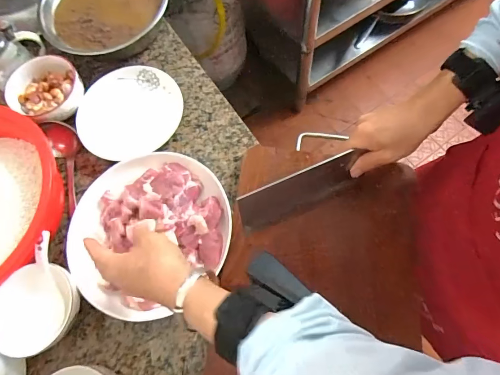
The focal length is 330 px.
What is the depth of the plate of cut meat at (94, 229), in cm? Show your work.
Edges: (151, 152), (151, 321)
Physical span ≈ 23.7 cm
Span in pixels = 321 - 152 = 169 px
Depth = focal length * physical span / span in pixels = 330 * 23.7 / 169 = 46.3 cm
